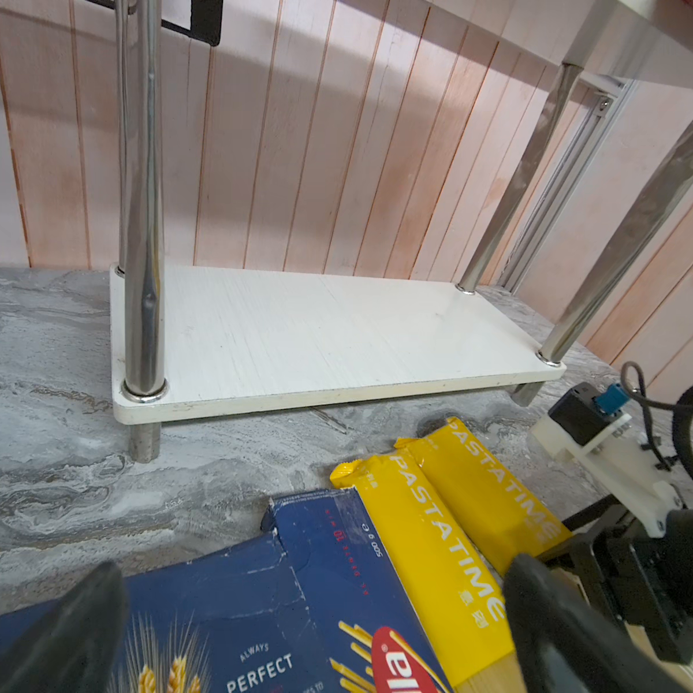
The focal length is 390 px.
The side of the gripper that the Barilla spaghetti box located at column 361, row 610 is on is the right.
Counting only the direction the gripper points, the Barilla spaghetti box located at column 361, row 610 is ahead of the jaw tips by 2.8 inches.
